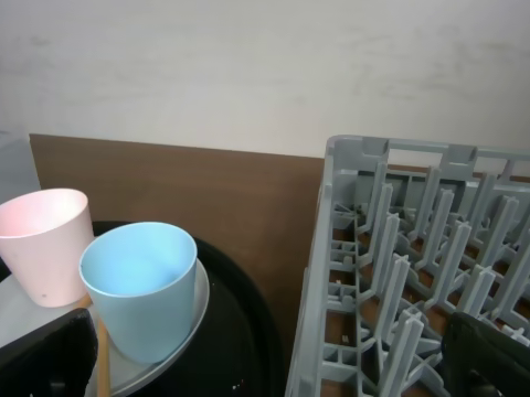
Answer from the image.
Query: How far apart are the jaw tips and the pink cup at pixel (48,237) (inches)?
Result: about 9 in
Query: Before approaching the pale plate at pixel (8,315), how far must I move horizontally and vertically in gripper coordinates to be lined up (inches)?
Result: left 8 in and down 6 in
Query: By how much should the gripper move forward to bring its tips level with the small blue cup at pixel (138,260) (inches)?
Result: about 6 in
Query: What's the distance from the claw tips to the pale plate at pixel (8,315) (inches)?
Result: about 12 in
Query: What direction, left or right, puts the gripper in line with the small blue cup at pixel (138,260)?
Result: left
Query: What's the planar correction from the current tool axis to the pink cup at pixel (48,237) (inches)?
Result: left 6 in and down 3 in
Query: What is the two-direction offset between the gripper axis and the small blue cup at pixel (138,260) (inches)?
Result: left 4 in and down 4 in
